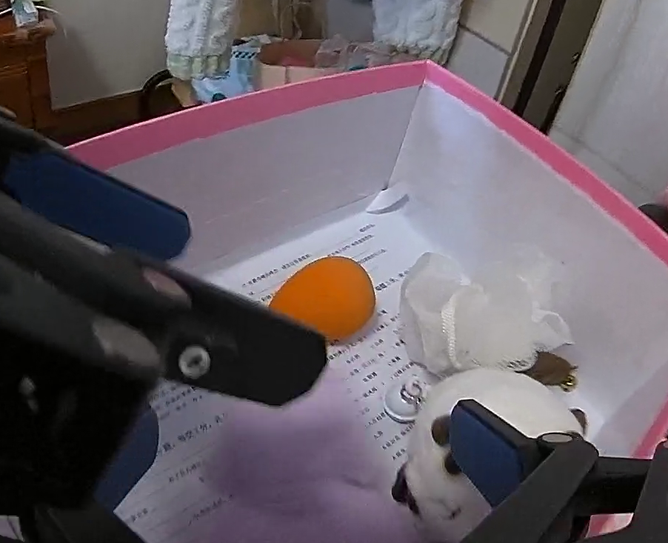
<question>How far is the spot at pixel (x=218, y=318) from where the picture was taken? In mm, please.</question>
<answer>The depth is 88 mm.</answer>
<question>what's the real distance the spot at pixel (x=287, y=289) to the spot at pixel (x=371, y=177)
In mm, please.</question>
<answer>I'd say 100 mm.</answer>
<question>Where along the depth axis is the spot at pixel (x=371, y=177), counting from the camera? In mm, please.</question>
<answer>Around 331 mm.</answer>
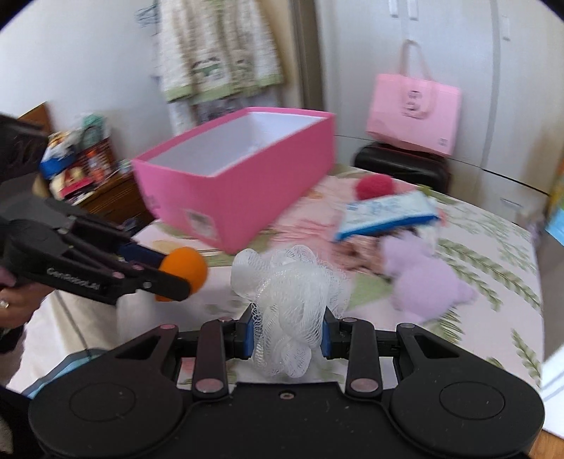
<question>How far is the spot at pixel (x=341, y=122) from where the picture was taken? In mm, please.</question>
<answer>The depth is 1030 mm.</answer>
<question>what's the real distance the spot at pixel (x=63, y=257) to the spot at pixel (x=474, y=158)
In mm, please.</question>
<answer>I'd say 1147 mm.</answer>
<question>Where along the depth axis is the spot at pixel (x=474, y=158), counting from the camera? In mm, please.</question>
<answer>Around 779 mm.</answer>
